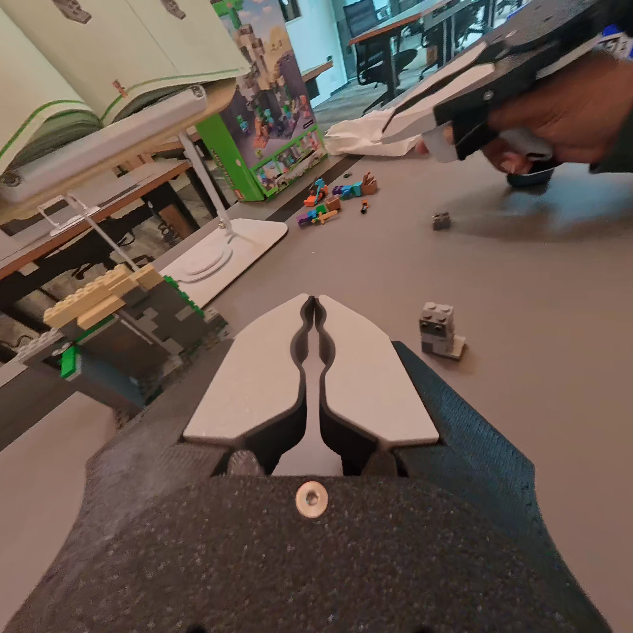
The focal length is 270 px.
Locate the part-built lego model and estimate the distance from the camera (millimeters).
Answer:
(113, 328), 218 millimeters

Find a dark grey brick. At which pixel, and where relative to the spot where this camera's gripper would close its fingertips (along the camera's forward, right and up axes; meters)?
(441,221), offset (0.120, 0.125, 0.086)

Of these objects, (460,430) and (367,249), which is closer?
(460,430)

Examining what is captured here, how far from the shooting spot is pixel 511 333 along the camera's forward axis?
17.5 cm

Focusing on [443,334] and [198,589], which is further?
[443,334]

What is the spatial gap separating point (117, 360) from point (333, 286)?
205 mm

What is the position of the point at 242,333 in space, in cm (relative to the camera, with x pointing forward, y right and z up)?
(9.8, -2.7, -0.6)

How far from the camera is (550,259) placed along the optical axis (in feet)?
0.669

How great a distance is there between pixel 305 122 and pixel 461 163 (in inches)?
12.01

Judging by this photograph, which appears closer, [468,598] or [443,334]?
[468,598]

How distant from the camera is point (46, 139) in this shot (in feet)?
0.720

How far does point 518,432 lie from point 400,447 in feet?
0.387

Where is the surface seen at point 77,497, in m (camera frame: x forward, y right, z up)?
(0.197, -0.177, -0.135)

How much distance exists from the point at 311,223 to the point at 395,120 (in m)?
0.165

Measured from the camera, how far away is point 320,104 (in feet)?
16.295

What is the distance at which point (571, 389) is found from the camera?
143mm

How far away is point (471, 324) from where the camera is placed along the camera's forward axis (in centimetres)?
18.8

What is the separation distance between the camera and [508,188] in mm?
281

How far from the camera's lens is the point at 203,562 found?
41mm
